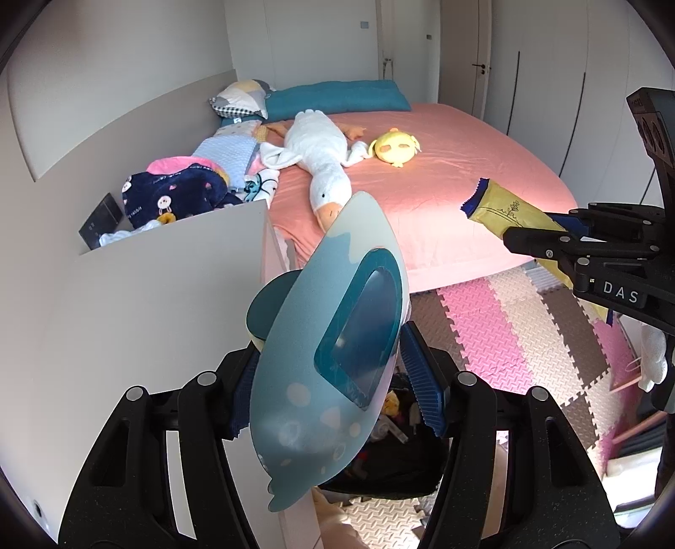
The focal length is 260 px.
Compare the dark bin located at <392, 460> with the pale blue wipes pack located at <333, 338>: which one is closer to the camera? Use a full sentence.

Between the dark bin located at <392, 460> and the pale blue wipes pack located at <333, 338>, the one closer to the camera is the pale blue wipes pack.

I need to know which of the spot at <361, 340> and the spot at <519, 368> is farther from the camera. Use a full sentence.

Comparing how far the spot at <361, 340> and the spot at <519, 368> are from the camera, the farther is the spot at <519, 368>.

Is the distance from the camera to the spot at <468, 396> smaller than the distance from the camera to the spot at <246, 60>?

Yes

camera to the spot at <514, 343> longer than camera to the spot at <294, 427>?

Yes

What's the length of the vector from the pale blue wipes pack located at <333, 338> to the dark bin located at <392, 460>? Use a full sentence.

The distance from the pale blue wipes pack located at <333, 338> to the dark bin located at <392, 460> is 85.7 centimetres.

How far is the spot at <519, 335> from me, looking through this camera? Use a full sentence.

The spot at <519, 335> lies at roughly 93.1 centimetres from the camera.

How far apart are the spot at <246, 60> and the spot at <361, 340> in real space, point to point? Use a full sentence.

A straight line from the spot at <246, 60> to the spot at <361, 340> would be 297.2 centimetres long.

